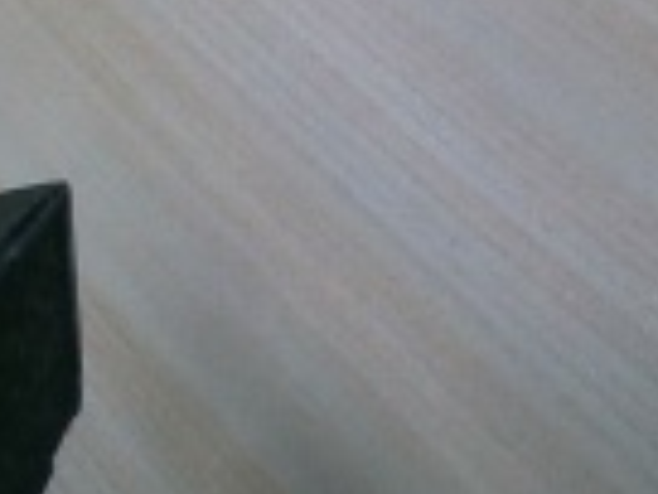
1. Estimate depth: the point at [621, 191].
roughly 5.4 inches
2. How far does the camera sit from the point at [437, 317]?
roughly 5.2 inches
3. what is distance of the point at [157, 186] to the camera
roughly 5.6 inches
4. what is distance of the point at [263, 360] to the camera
roughly 5.2 inches
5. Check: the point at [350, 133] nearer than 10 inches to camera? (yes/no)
yes
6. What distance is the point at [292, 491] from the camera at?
roughly 4.9 inches
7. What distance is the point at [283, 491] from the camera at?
roughly 4.9 inches
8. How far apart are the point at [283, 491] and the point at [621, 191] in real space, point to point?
roughly 2.3 inches
